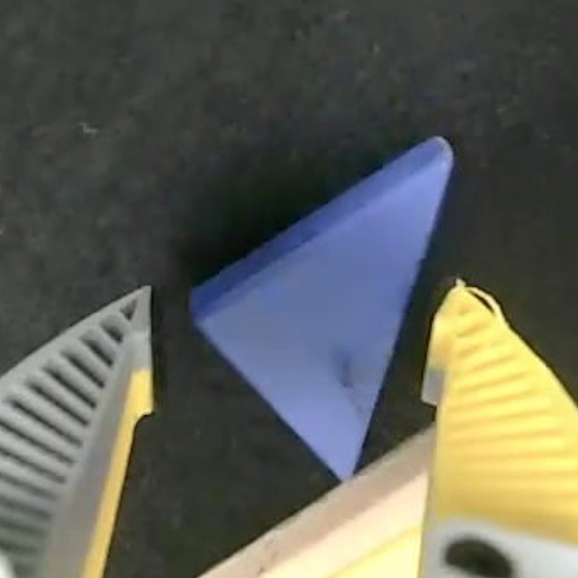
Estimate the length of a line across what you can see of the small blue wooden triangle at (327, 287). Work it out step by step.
True size ~ 2.7 cm
Endpoints: (241, 259), (403, 312)
Size in pixels = sqrt((403 - 241)**2 + (312 - 259)**2) = 170 px
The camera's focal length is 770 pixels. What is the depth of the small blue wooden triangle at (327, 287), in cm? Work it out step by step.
Distance = focal length * true size / size in pixels = 770 * 2.7 / 170 = 12.2 cm
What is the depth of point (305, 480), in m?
0.14
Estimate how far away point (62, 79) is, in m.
0.11
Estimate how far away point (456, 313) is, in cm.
11.7
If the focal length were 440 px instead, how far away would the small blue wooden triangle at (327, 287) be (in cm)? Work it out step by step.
Distance = focal length * true size / size in pixels = 440 * 2.7 / 170 = 7.0 cm
